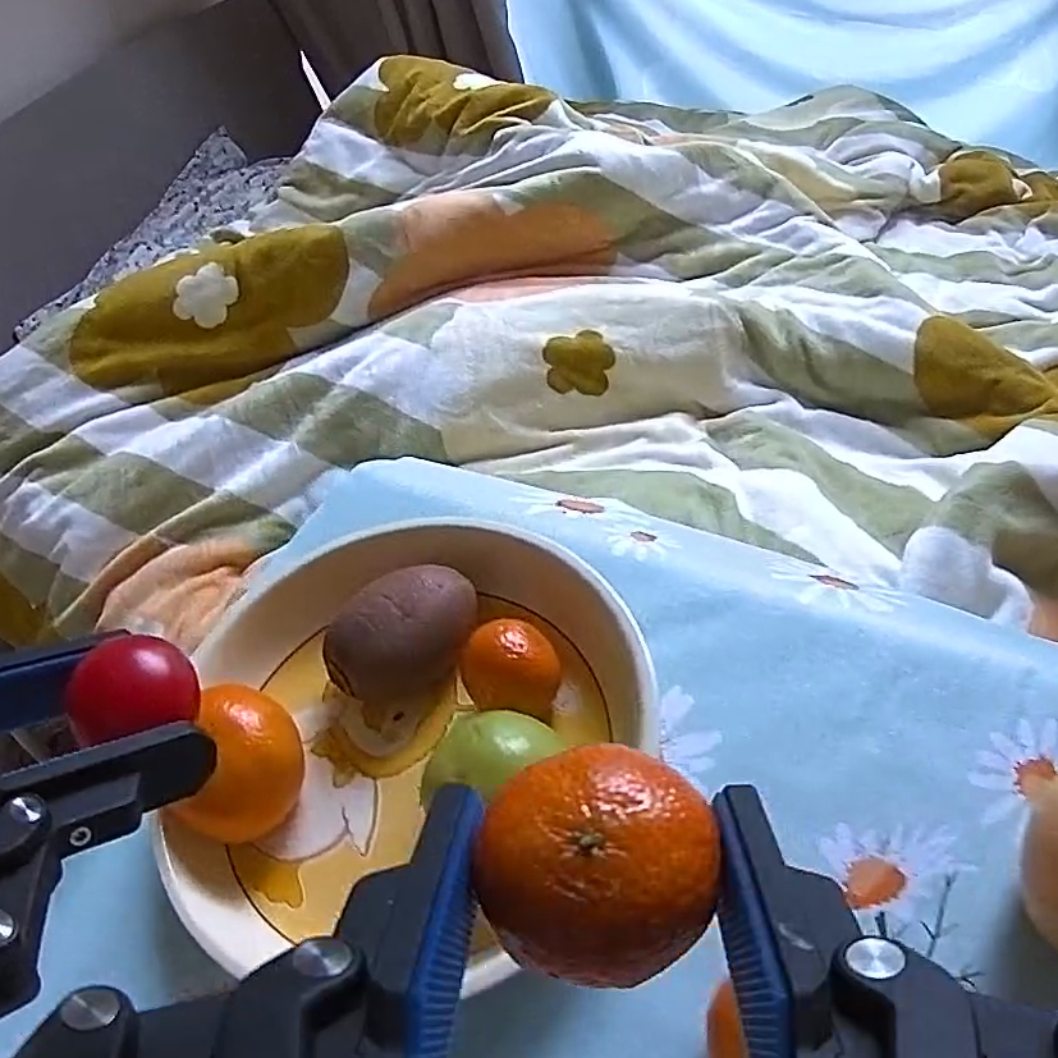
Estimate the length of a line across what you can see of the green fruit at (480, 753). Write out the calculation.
Physical span ≈ 4.4 cm
Endpoints: (420, 794), (534, 718)
Span in the image = √((534 − 420)² + (794 − 718)²) = 137 px
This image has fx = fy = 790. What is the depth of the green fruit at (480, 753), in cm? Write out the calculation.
Distance from the camera = focal length × physical span / span in the image = 790 × 4.4 / 137 = 25.4 cm
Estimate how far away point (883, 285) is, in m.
0.64
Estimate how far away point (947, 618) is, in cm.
30.9
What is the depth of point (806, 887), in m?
0.09
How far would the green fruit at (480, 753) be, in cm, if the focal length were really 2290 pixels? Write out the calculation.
Distance from the camera = focal length × physical span / span in the image = 2290 × 4.4 / 137 = 73.5 cm
